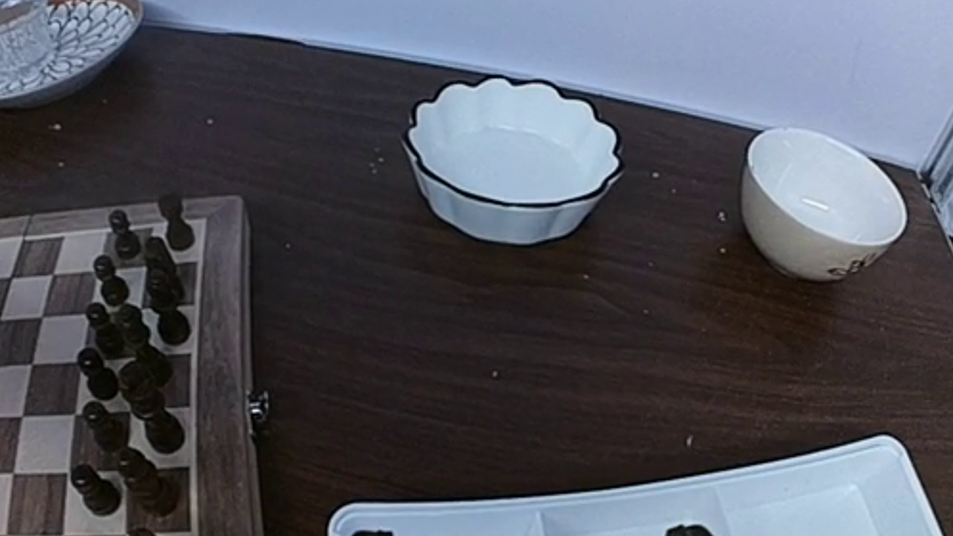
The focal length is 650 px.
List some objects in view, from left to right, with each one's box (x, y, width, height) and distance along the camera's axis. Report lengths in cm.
- black chess piece: [71, 463, 50, 54], 20.9 cm
- black chess piece: [77, 346, 42, 54], 25.2 cm
- black chess piece: [82, 402, 46, 52], 23.3 cm
- black chess piece: [86, 302, 38, 56], 27.0 cm
- black chess piece: [92, 255, 38, 53], 29.0 cm
- black chess piece: [109, 209, 33, 51], 31.4 cm
- black chess piece: [119, 448, 61, 69], 22.0 cm
- black chess piece: [136, 345, 38, 44], 26.6 cm
- black chess piece: [159, 193, 36, 58], 32.4 cm
- white scalloped bowl: [404, 78, 218, 167], 45.0 cm
- white round bowl: [742, 128, 165, 153], 43.3 cm

